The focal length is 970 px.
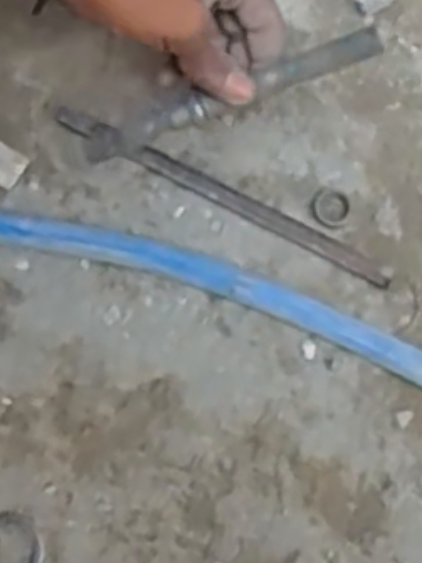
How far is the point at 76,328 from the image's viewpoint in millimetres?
562

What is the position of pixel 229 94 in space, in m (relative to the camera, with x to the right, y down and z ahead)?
(0.009, -0.093, 0.476)

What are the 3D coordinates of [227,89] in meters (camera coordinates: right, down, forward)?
(0.008, -0.095, 0.474)

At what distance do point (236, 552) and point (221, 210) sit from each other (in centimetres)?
18.4

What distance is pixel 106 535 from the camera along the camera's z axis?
21.71 inches

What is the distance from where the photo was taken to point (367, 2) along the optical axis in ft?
1.80

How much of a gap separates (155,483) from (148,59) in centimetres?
24.0

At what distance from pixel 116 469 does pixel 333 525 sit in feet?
0.40

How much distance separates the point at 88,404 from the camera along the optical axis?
0.56 metres

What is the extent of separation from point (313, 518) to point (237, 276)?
0.14 meters

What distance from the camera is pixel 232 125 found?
1.844 ft

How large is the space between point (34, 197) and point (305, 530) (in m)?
0.24

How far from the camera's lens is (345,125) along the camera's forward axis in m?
0.56

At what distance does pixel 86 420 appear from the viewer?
0.56 metres

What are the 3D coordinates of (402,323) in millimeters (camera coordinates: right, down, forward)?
(108, 24, 546)

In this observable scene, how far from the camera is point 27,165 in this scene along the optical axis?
1.880 ft

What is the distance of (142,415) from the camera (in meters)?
0.56

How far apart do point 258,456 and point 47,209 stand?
0.18 meters
